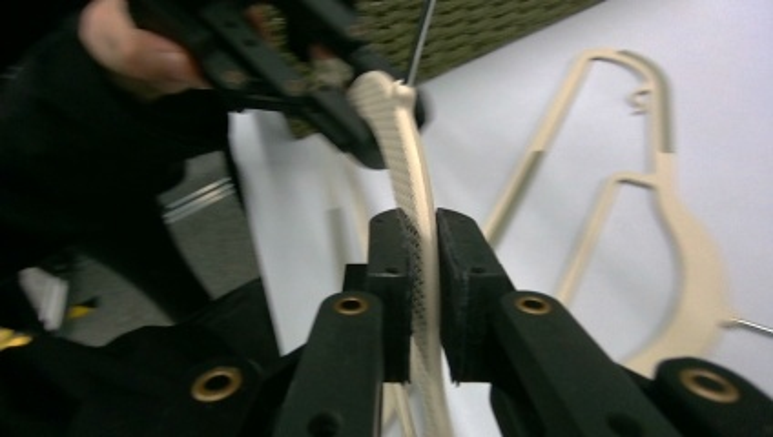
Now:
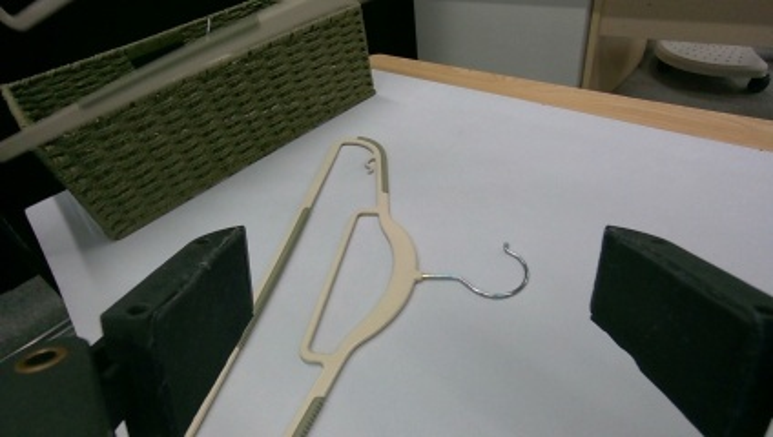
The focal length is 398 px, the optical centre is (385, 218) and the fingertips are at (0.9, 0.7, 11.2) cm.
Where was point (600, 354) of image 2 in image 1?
out of view
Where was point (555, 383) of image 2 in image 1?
out of view
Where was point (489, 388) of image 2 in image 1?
out of view
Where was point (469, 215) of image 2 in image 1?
out of view
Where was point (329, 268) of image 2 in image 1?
[570, 254]
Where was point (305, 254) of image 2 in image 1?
[533, 220]
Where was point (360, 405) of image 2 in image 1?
out of view
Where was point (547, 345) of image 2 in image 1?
out of view
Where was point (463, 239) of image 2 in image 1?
out of view
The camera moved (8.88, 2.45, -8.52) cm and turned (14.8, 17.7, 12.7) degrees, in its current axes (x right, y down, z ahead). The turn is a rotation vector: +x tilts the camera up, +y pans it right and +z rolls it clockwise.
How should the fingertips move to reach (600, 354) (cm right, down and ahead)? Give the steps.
Match in image 1: out of view, so can't triangulate
Depth ≈ 23.3 cm
Right of the camera ≈ 12.7 cm
Down from the camera ≈ 8.1 cm
From the fingertips = (right, down, depth) - fingertips = (12.7, 8.1, 23.3) - (0.9, 0.7, 11.2) = (11.8, 7.4, 12.1) cm
Between the fingers? no
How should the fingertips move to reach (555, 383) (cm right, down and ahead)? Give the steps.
Match in image 1: out of view, so can't triangulate
Depth ≈ 22.4 cm
Right of the camera = (x - centre x) * depth / focal length = (555 - 385) * 22.4 / 398 = 9.6 cm
Down from the camera = (y - centre y) * depth / focal length = (383 - 218) * 22.4 / 398 = 9.3 cm
From the fingertips = (right, down, depth) - fingertips = (9.6, 9.3, 22.4) - (0.9, 0.7, 11.2) = (8.7, 8.6, 11.2) cm
Between the fingers? no
